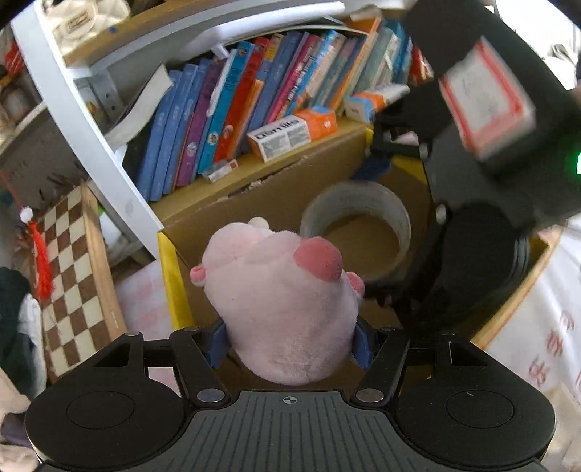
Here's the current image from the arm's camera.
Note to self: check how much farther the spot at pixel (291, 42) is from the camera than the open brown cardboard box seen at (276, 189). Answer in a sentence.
Depth-wise, the spot at pixel (291, 42) exceeds the open brown cardboard box seen at (276, 189) by 97 mm.
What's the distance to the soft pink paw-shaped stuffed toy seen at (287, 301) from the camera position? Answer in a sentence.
The depth of the soft pink paw-shaped stuffed toy seen at (287, 301) is 105 mm.
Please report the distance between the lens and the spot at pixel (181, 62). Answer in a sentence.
The spot at pixel (181, 62) appears at a camera distance of 319 mm.
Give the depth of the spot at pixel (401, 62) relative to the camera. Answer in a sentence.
The depth at the spot at pixel (401, 62) is 448 mm.
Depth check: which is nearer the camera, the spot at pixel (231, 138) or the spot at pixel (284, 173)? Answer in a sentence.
Depth-wise, of the spot at pixel (231, 138) and the spot at pixel (284, 173), the nearer is the spot at pixel (284, 173).
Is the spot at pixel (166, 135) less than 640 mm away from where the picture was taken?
yes
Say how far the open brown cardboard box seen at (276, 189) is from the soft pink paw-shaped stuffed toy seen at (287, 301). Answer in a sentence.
The straight-line distance between the open brown cardboard box seen at (276, 189) and the soft pink paw-shaped stuffed toy seen at (287, 301) is 168 mm.
